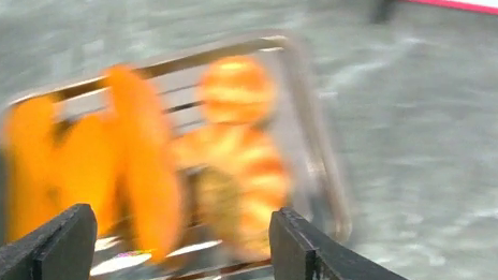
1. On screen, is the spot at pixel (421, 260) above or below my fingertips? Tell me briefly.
The spot at pixel (421, 260) appears below the fingertips in the image.
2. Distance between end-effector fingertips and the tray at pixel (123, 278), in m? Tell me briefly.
Approximately 0.320 metres.
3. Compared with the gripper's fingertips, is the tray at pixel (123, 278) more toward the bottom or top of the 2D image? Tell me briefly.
The tray at pixel (123, 278) is closer to the bottom edge than the gripper's fingertips.
